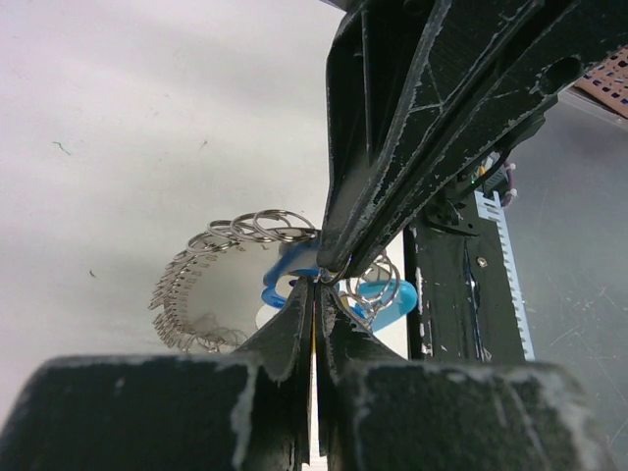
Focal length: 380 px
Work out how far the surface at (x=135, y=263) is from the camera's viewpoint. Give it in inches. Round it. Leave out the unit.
11
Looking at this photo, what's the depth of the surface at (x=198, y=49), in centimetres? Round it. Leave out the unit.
40
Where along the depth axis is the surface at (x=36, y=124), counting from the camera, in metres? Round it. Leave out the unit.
0.30
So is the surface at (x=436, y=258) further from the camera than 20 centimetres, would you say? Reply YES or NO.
YES
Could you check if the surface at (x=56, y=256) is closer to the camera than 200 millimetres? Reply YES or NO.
NO
